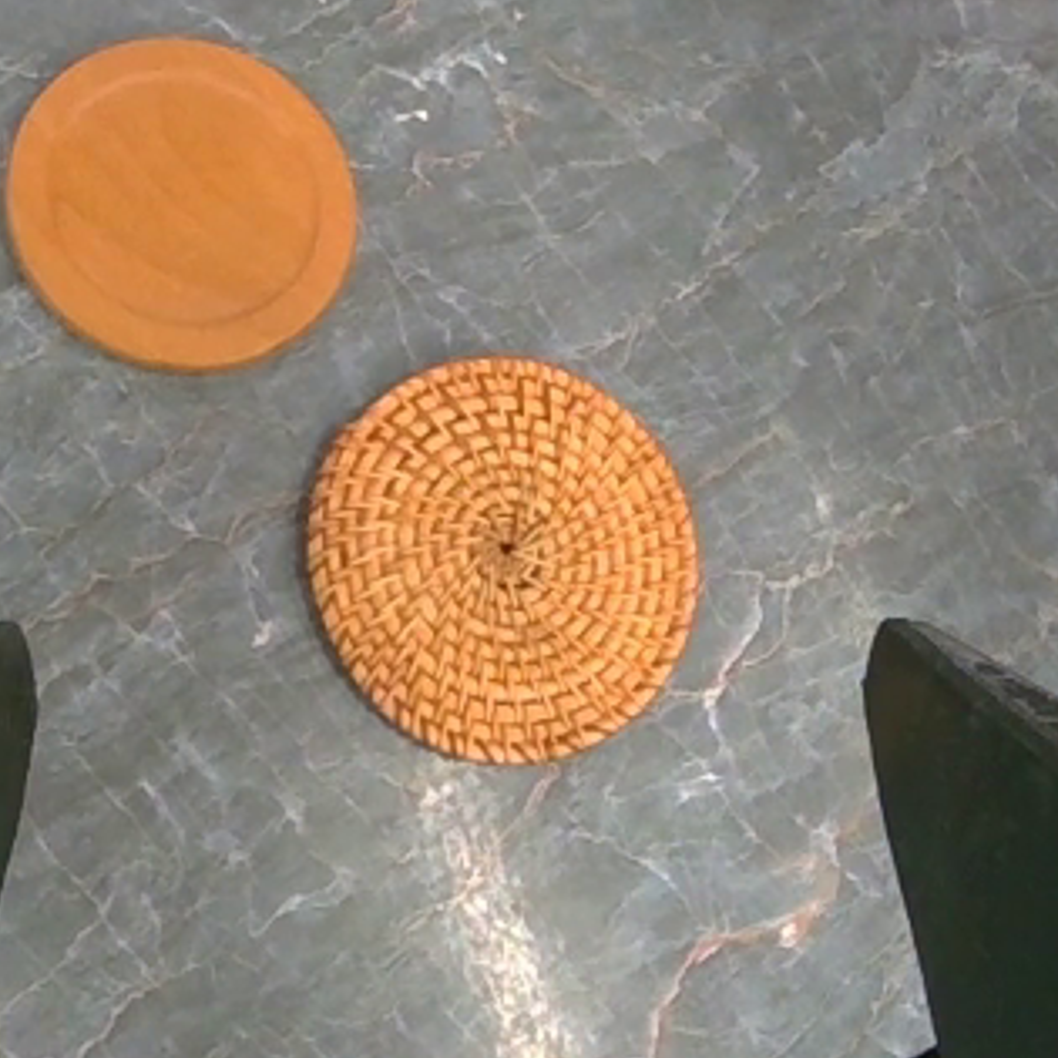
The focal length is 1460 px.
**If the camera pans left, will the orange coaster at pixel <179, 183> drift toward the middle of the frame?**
yes

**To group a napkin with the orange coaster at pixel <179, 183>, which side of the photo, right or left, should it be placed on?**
left

